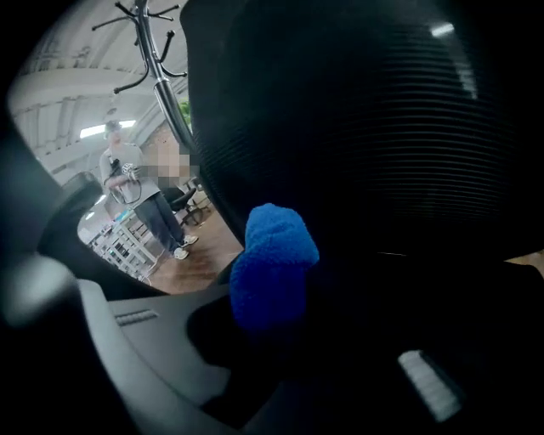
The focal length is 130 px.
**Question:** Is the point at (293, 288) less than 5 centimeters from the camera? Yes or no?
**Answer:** no

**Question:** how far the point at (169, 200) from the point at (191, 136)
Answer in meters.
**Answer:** 1.947

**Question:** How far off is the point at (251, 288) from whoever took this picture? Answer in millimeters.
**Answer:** 63

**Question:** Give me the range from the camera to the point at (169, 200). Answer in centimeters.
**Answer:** 166.4

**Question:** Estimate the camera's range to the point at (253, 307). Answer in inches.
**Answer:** 2.4

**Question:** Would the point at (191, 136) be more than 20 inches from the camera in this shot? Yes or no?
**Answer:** no

